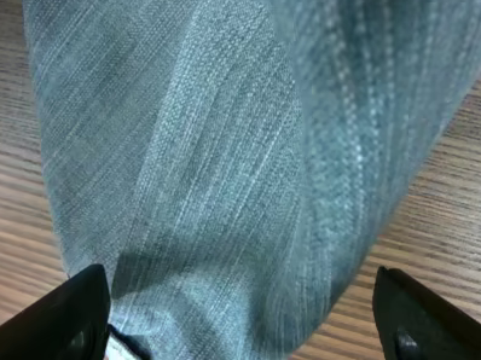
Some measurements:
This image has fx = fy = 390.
The denim at pixel <260, 56> — how much sideways and how much up or down to line up in inches? Roughly is fine. Positive means right and up.
[0, 2]
Find the depth of the denim at pixel <260, 56>. Measure in inches. Roughly is fine.
4
